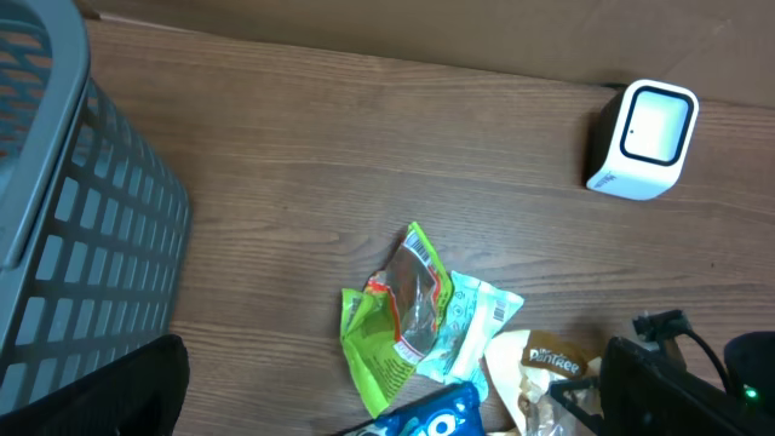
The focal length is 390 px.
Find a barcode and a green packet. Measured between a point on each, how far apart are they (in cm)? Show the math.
Barcode: pixel (413, 242), depth ≈ 43.2 cm
Green packet: pixel (394, 313), depth ≈ 41.4 cm
Gap across the image ≈ 7.6 cm
Depth gap = 43.2 − 41.4 = 1.8 cm
Distance = √(gap across the image² + depth gap²) = √(7.6² + 1.8²) = 7.8 cm
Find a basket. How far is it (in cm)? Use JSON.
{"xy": [95, 211], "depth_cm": 27.1}
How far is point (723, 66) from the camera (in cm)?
49.7
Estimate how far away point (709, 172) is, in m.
0.532
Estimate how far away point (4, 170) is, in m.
0.430
